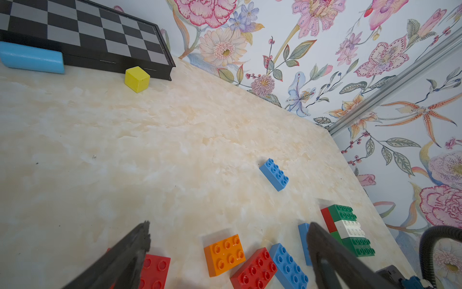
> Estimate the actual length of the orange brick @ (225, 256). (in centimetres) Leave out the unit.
5.0
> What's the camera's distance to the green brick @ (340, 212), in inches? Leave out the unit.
14.1
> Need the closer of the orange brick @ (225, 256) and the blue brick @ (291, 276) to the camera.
orange brick
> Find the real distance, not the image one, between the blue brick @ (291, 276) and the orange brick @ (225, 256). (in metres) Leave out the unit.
0.112
